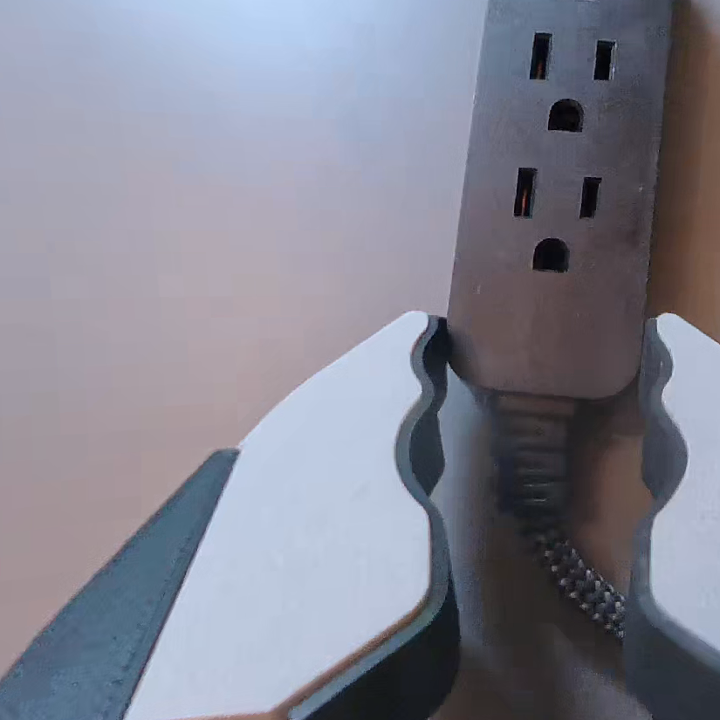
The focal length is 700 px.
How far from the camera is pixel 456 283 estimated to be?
0.445ft

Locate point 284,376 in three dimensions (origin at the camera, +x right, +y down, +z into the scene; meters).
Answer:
(-0.014, 0.004, 0.166)

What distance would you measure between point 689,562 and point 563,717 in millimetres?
89

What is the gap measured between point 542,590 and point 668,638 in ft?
0.282

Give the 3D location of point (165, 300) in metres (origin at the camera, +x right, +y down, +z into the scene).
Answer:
(-0.040, -0.013, 0.176)

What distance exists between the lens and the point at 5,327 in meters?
0.183

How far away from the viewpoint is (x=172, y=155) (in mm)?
181

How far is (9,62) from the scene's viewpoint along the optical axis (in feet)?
0.635

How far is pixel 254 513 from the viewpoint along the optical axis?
0.089m

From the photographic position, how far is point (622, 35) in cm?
13.3

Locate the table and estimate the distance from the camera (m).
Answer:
(70, 169), 0.186 m

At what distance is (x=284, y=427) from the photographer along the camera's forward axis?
4.04 inches

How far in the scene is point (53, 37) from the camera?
0.192 m

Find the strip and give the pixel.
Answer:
(568,115)
